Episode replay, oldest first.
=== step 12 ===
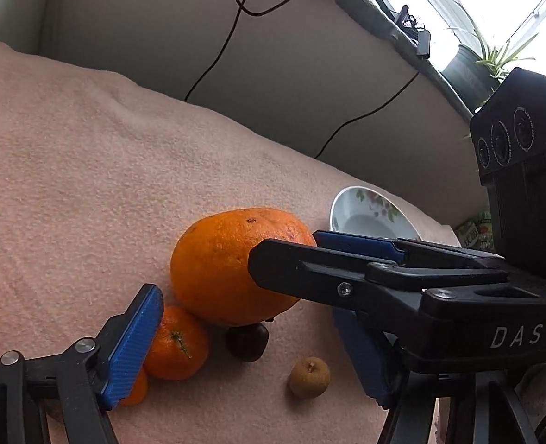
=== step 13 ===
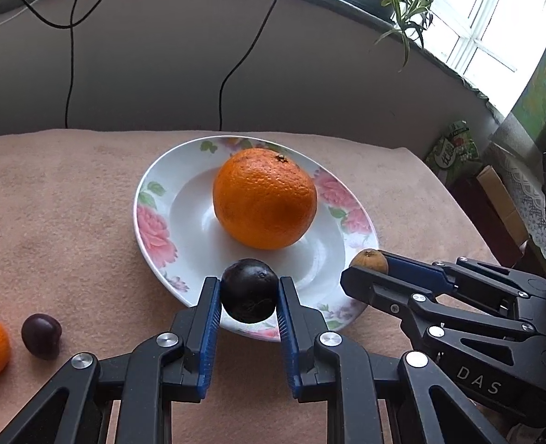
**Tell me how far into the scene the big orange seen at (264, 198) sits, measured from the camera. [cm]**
Approx. 17.1 cm

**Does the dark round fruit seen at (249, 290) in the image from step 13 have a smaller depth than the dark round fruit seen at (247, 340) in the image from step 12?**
Yes

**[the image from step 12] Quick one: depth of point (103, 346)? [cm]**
Approx. 7.0 cm

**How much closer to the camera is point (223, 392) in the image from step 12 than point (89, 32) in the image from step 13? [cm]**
11.0 cm

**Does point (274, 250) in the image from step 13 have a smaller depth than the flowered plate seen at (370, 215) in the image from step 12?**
Yes

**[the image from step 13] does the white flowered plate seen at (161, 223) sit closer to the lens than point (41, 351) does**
No

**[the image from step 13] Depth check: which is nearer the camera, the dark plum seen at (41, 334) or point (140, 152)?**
The dark plum seen at (41, 334)

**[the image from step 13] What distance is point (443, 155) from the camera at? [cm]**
Approx. 74.8 cm

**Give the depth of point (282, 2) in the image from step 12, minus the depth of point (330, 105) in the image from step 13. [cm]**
-24.2 cm

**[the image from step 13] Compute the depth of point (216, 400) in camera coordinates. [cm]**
Approx. 13.0 cm

